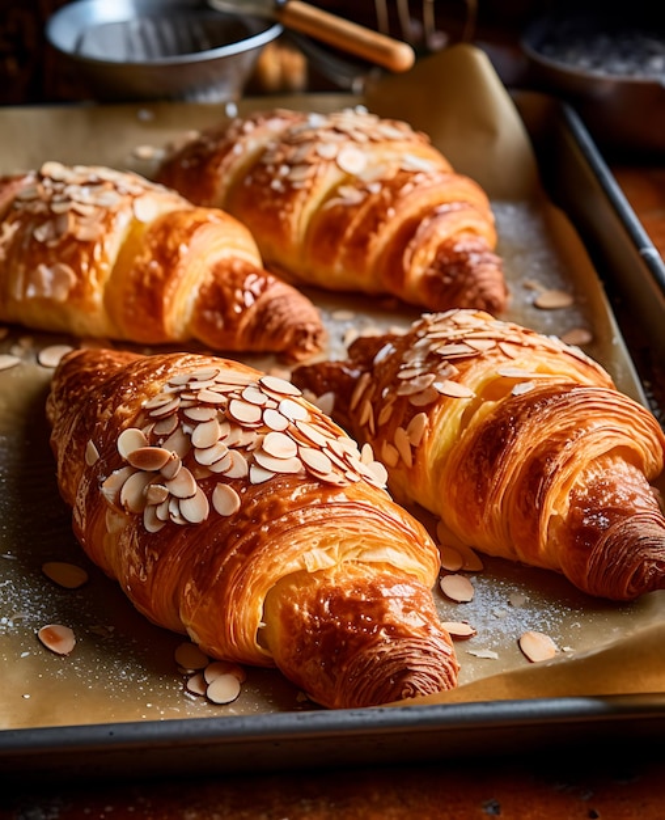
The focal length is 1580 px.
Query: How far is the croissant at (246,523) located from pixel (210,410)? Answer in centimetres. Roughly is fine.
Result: 4 cm
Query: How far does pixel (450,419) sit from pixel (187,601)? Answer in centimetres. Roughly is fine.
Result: 10 cm
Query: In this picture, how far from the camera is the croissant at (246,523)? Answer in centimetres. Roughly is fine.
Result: 41 cm
